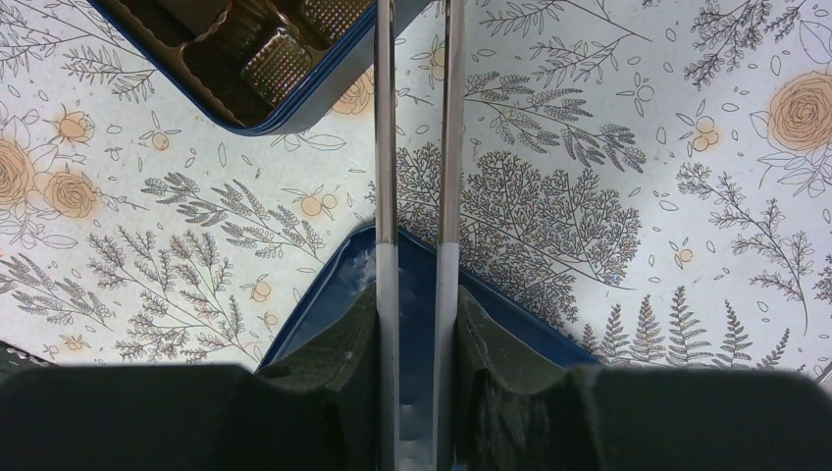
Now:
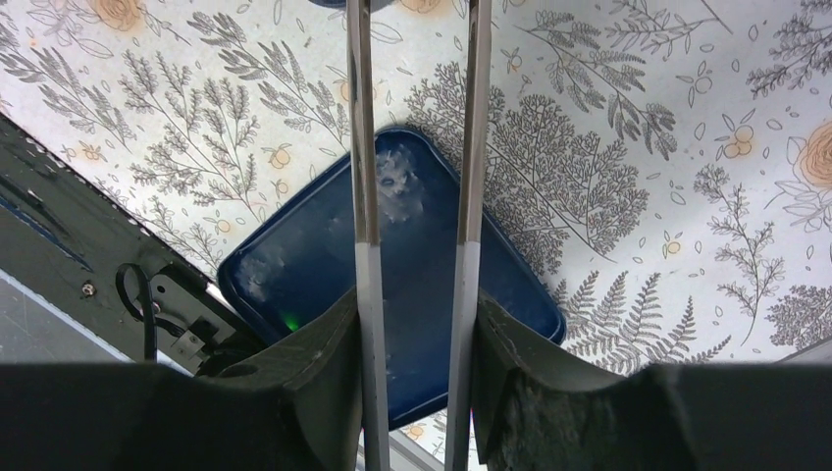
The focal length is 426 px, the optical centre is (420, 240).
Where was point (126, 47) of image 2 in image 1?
[88, 231]
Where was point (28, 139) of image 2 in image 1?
[9, 349]
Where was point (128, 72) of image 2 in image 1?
[94, 253]
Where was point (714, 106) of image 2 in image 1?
[665, 109]
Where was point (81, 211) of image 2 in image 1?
hidden
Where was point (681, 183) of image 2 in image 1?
[665, 190]
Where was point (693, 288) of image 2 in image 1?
[725, 291]
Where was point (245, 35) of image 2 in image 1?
[198, 185]
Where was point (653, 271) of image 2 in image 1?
[676, 286]
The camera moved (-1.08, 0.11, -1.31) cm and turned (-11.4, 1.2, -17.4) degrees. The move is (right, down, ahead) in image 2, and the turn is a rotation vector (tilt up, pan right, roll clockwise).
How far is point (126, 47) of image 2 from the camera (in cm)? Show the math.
Match in image 1: (88, 231)
Lens distortion: small
Corrected for the turn = (88, 231) rotated by (11.4, -1.2, 17.4) degrees = (89, 37)
Disparity in x = 89 - 126 = -37 px
Pixels from centre = 89 - 420 = -331 px
Depth = (focal length · move right - pixels from centre · move ahead) / disparity = (426 · (-1.08) - (-331) · (-1.31)) / (-37) = (-460.08 - 433.61) / (-37) = -893.69 / (-37) = 24.2 cm
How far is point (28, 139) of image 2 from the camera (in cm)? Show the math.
Match in image 1: (9, 349)
Lens distortion: small
Corrected for the turn = (9, 349) rotated by (11.4, -1.2, 17.4) degrees = (-9, 134)
Disparity in x = -9 - 28 = -37 px
Pixels from centre = -9 - 420 = -429 px
Depth = (focal length · move right - pixels from centre · move ahead) / disparity = (426 · (-1.08) - (-429) · (-1.31)) / (-37) = (-460.08 - 561.99) / (-37) = -1022.07 / (-37) = 27.6 cm
